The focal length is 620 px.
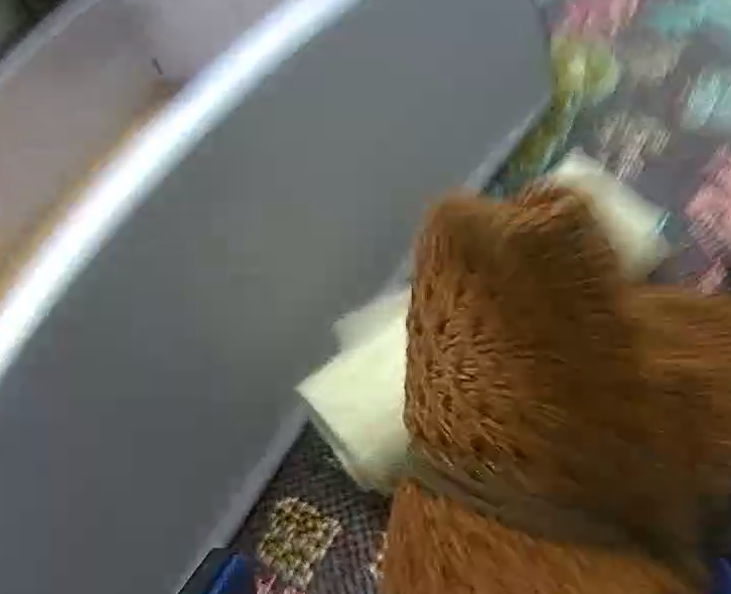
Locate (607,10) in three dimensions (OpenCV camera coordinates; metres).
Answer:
(0.115, -0.150, 0.276)

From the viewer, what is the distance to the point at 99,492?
143 millimetres

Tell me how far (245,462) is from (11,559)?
0.249ft

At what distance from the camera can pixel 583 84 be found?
243mm

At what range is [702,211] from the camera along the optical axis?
18.0 cm

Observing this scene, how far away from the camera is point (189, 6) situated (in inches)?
12.87

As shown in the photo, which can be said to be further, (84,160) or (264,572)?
(84,160)

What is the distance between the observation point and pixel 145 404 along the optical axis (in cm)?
14.7

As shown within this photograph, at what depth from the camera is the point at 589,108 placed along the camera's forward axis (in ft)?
0.762

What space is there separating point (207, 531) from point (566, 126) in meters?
0.194

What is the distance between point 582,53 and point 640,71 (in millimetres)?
33

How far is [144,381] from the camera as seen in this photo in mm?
145

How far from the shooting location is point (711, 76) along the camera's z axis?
0.220 metres

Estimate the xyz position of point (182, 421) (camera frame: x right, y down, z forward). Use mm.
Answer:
(-49, 31, 158)

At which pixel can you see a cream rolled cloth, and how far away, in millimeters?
(367,405), 153 millimeters

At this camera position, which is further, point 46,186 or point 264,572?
point 46,186

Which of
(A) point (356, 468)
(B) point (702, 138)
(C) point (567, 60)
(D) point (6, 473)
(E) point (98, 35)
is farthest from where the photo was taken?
(E) point (98, 35)

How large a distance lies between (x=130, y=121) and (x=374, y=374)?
13.39 inches

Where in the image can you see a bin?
(165, 284)
